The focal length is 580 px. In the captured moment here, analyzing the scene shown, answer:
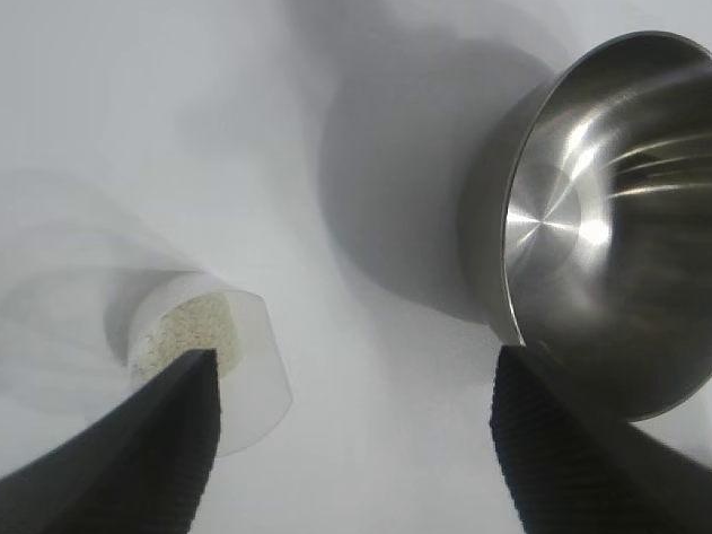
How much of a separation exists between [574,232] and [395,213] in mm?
127

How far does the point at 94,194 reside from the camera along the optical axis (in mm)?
290

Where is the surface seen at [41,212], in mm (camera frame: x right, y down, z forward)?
(-150, -26, 281)

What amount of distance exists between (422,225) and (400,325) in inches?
2.55

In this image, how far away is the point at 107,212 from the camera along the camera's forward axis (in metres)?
0.294

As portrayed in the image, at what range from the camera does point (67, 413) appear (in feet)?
0.968

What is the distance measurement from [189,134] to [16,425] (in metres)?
0.164

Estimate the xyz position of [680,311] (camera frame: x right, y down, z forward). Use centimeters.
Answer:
(19.9, 2.7, 35.7)

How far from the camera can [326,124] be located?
33.5 centimetres

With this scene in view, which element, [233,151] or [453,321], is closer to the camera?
[233,151]

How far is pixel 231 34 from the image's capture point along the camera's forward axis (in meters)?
0.310

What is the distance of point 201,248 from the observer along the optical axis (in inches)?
12.34

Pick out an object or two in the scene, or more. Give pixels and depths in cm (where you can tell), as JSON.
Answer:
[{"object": "bowl", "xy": [615, 221], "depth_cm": 39.1}, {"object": "scoop", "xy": [237, 369]}]

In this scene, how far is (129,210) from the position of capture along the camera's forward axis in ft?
0.976

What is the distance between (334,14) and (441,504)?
318 mm

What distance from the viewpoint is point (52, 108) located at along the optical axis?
10.97 inches

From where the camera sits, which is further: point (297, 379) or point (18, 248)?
point (297, 379)
